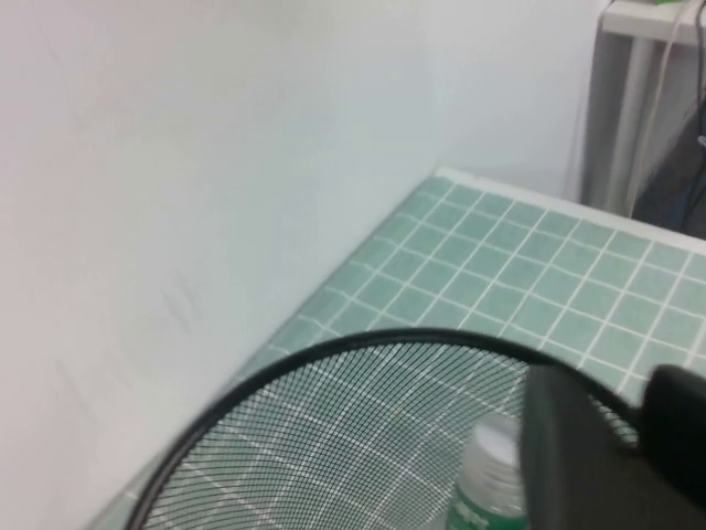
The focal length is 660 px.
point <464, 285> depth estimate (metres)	0.676
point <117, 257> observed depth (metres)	0.471
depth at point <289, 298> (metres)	0.660
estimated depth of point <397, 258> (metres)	0.714
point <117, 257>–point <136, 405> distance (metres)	0.137
